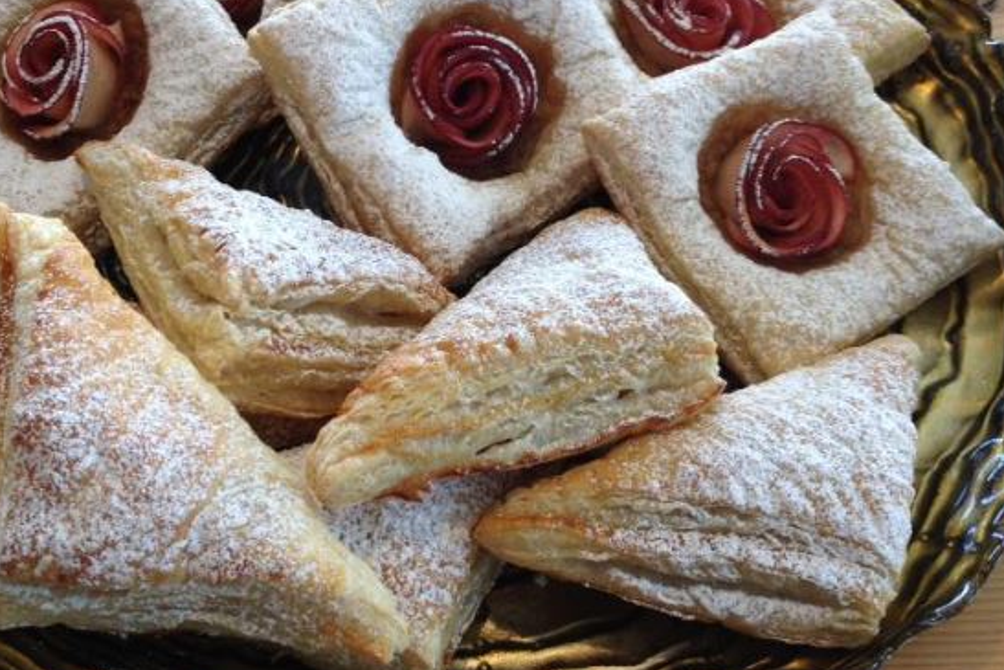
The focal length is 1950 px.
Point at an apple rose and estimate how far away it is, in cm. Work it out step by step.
Pixel: (692, 17)
Edges: (624, 28), (764, 6)
Apparent span = sqrt((764 - 624)^2 + (28 - 6)^2) = 142 px
Real span ≈ 3.9 cm
Depth = focal length * real span / apparent span = 1950 * 3.9 / 142 = 53.6 cm
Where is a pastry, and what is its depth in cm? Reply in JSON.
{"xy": [138, 481], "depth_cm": 42.3}
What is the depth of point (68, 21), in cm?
50.2
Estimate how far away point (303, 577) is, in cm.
42.2
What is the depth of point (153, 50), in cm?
51.0
